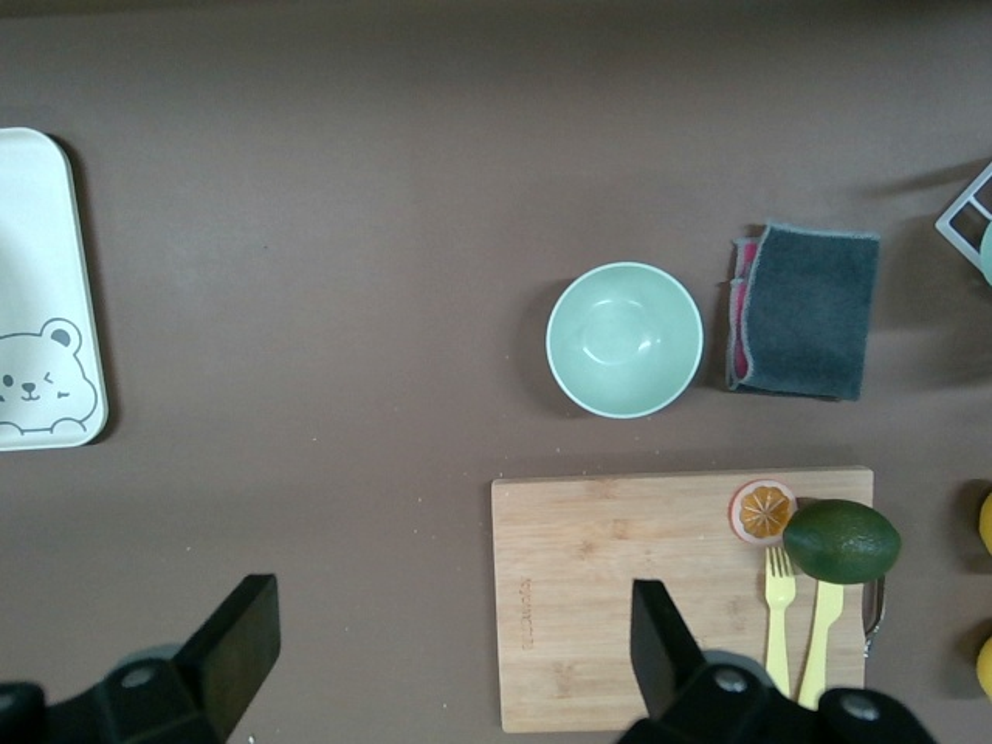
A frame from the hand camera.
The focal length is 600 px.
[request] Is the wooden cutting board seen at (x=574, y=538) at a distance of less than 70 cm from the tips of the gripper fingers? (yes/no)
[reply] Yes.
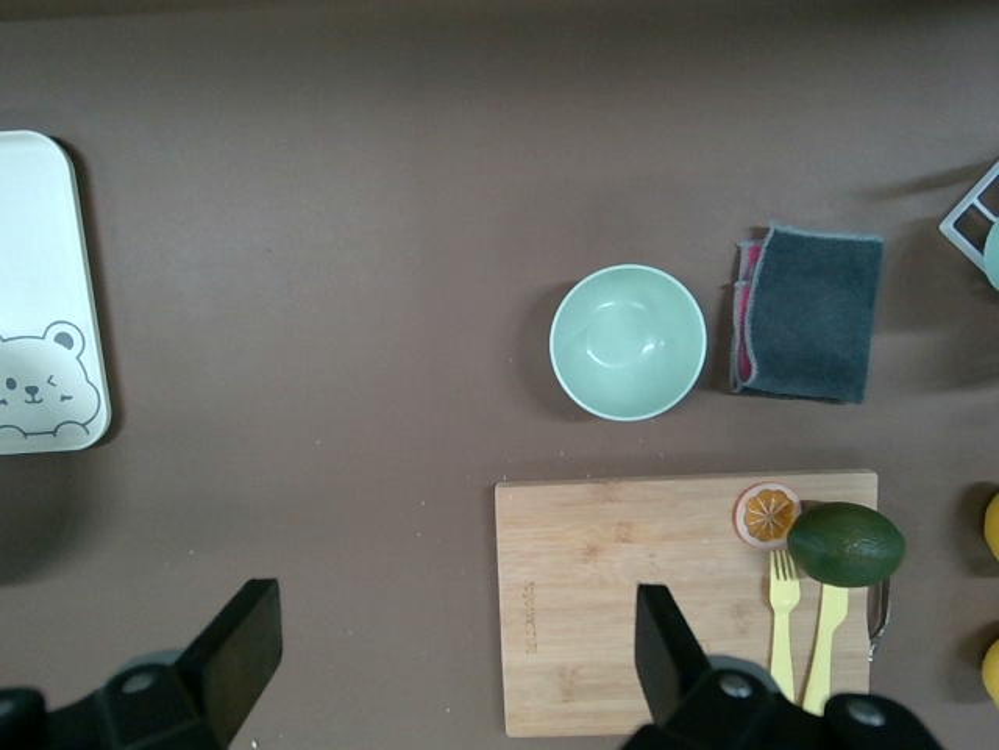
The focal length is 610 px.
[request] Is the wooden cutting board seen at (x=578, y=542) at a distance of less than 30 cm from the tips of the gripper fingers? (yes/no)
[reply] No.
